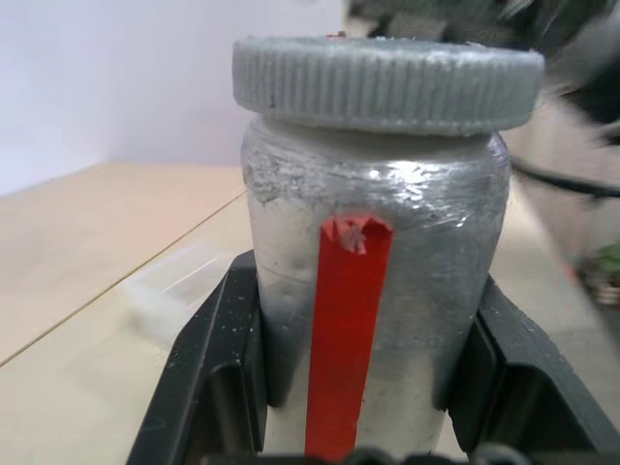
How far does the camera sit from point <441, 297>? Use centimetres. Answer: 5.9
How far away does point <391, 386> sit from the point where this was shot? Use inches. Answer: 2.6
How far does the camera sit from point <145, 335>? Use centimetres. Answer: 25.5
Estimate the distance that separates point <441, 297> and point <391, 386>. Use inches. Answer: 0.7
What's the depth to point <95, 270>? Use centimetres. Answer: 33.7
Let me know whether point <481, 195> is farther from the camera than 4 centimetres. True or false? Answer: true
